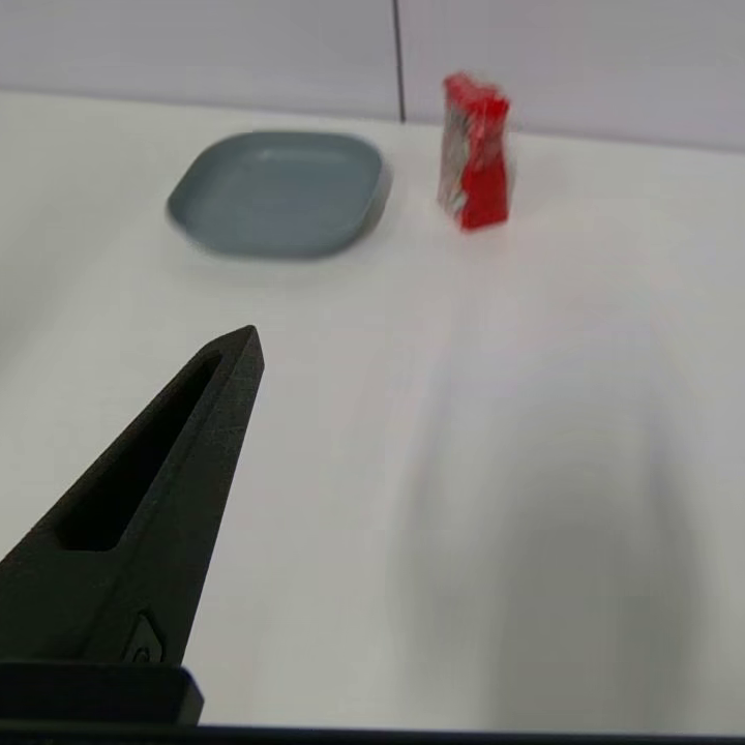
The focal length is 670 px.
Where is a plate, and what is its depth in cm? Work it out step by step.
Location: (274, 192)
Opposite edges: (172, 191), (386, 198)
Apparent size = sqrt((386 - 172)^2 + (198 - 191)^2) = 214 px
Actual size ≈ 15.0 cm
Distance = focal length * actual size / apparent size = 670 * 15.0 / 214 = 47.0 cm
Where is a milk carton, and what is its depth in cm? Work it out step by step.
Location: (472, 149)
Opposite edges: (472, 230), (479, 81)
Apparent size = sqrt((479 - 472)^2 + (230 - 81)^2) = 149 px
Actual size ≈ 9.3 cm
Distance = focal length * actual size / apparent size = 670 * 9.3 / 149 = 41.8 cm
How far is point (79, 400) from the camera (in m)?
0.345
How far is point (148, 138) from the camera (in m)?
0.551
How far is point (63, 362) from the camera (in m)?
0.365
